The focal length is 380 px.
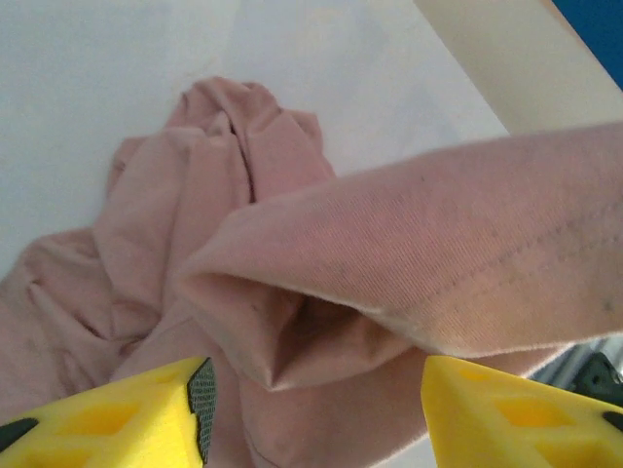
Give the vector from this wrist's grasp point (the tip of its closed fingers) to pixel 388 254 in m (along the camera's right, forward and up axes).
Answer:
(0.017, -0.002, 0.030)

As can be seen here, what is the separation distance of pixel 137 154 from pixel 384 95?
13.55 inches

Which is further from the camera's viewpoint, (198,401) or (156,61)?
(156,61)

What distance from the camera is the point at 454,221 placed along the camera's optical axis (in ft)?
0.30

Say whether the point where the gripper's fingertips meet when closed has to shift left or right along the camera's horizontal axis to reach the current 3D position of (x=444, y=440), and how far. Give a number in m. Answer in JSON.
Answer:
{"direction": "right", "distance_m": 0.027}

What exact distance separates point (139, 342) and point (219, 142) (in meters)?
0.16

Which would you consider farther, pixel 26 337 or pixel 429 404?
pixel 26 337

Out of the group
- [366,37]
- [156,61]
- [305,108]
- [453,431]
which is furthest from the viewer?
[366,37]

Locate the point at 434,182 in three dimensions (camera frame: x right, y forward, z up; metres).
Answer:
(0.030, 0.095, 0.012)

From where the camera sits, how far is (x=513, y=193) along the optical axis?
0.09 m

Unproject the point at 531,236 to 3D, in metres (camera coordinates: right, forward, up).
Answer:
(0.051, 0.089, -0.001)

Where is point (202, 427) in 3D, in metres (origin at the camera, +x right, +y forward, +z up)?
(-0.025, 0.086, -0.044)

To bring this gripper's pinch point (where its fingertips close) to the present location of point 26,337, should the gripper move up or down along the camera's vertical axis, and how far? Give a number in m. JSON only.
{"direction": "down", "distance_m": 0.034}

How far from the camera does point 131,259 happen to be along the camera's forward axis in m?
0.26

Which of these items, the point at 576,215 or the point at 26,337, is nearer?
the point at 576,215

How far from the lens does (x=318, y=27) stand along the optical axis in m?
0.52

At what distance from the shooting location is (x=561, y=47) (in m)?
0.57

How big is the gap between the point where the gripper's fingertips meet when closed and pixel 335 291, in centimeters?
2.1

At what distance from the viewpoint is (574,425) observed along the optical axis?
6.1 cm

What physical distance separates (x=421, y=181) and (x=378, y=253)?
2.1 centimetres

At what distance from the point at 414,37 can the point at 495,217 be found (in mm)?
613

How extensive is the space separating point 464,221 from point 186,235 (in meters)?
0.22

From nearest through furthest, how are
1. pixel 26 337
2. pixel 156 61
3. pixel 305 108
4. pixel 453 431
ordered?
pixel 453 431
pixel 26 337
pixel 156 61
pixel 305 108

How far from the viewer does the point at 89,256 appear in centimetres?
27.0

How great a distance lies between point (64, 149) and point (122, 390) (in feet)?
1.03

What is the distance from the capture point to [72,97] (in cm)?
33.9

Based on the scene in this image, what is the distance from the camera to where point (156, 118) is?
36.5 cm
